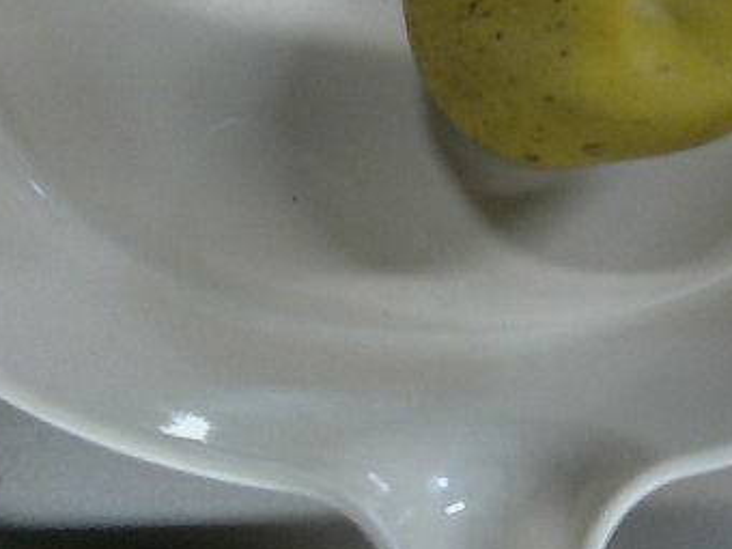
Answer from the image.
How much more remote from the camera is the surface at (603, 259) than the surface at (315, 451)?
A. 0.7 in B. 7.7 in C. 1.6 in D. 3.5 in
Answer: C
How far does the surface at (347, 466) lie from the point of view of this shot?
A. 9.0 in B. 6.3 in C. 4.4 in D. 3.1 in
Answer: B
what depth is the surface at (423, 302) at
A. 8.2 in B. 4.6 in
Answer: A
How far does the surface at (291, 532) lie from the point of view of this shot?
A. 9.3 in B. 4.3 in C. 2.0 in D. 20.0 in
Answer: A
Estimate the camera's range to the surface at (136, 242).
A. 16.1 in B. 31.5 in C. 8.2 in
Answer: C
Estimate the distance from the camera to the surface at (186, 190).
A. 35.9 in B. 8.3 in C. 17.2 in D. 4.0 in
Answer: B
